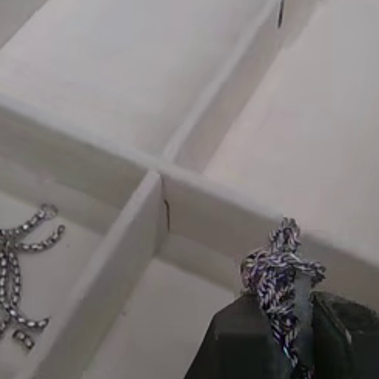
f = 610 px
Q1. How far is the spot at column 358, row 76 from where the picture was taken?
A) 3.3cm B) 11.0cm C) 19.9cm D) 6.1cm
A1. C

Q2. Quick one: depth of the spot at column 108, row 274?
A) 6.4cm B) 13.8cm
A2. B

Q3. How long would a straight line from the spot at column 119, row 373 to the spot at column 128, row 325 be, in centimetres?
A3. 1.2cm

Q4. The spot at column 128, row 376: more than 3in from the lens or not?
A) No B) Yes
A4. B

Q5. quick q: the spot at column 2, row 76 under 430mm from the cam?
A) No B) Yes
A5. B

